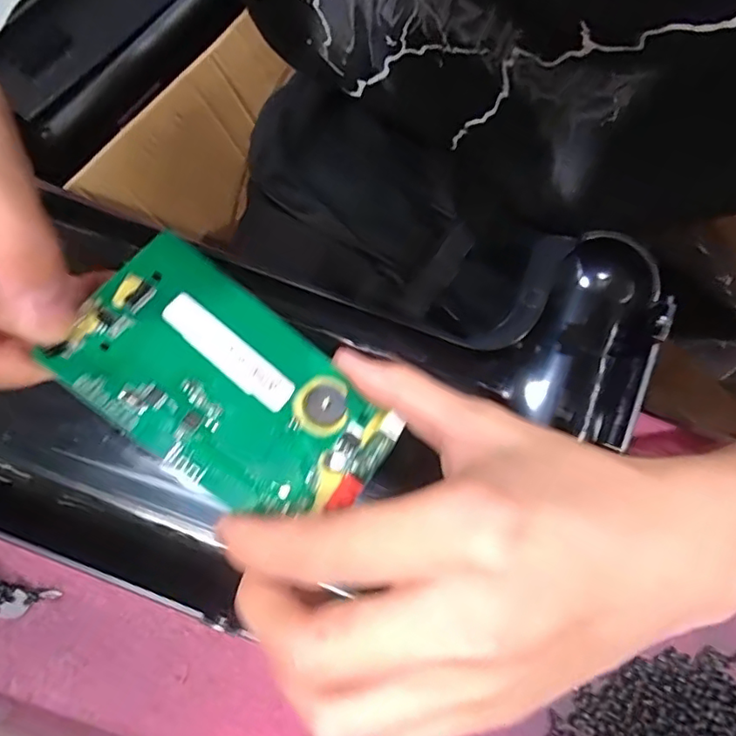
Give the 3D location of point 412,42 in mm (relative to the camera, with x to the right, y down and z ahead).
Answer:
(26, -191, 341)

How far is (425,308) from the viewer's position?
1.510ft

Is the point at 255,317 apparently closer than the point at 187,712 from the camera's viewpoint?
Yes

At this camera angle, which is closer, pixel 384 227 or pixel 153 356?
pixel 153 356

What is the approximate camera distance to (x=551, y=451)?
0.570 feet

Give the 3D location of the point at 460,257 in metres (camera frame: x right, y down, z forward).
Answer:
(0.071, -0.085, 0.446)

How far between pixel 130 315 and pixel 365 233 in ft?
0.960

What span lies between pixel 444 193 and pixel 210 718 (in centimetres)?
35.8

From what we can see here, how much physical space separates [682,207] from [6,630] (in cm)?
40.9

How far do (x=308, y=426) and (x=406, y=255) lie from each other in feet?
0.919

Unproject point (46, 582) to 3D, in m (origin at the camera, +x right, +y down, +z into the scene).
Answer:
(-0.148, 0.099, 0.268)

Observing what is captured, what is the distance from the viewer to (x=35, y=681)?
261 mm

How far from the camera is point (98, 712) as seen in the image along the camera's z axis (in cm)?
25.9

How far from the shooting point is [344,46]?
329 millimetres

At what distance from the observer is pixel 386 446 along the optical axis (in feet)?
0.646

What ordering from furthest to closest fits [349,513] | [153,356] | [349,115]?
[349,115]
[153,356]
[349,513]

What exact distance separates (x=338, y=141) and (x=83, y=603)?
353 mm

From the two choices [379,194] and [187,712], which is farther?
[379,194]

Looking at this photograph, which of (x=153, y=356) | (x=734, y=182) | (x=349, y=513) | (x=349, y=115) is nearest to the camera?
(x=349, y=513)

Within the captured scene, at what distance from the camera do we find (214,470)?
18.3 centimetres

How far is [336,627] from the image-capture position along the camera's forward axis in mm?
147

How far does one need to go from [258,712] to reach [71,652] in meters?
0.090

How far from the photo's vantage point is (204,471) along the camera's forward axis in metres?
0.182
